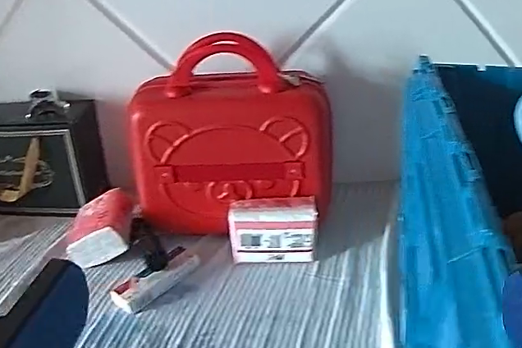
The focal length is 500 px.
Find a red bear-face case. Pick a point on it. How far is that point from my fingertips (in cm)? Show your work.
Where the fingertips would meet: at (289, 249), depth ≈ 13.1 cm
Red bear-face case: at (230, 140), depth ≈ 65.2 cm
Forward = object depth − fingertip depth = 65.2 − 13.1 = 52.1 cm
Right of the fingertips ≈ -7.9 cm
Down from the fingertips ≈ -0.6 cm
Straight-line distance = √(forward² + right² + down²) = √(52.1² + (-7.9)² + (-0.6)²) = 52.7 cm
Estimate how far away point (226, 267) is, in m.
0.66
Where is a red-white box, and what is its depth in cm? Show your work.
Location: (274, 231)
Edge pixels: (229, 231), (318, 231)
Size in the image = 318 − 229 = 89 px
Actual size ≈ 11.5 cm
Distance = focal length × actual size ÷ size in the image = 500 × 11.5 ÷ 89 = 64.6 cm
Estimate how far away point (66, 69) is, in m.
0.79
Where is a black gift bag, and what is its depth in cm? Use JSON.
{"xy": [20, 160], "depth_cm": 72.2}
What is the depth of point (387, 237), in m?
0.69
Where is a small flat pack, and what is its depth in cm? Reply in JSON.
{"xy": [153, 283], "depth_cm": 59.9}
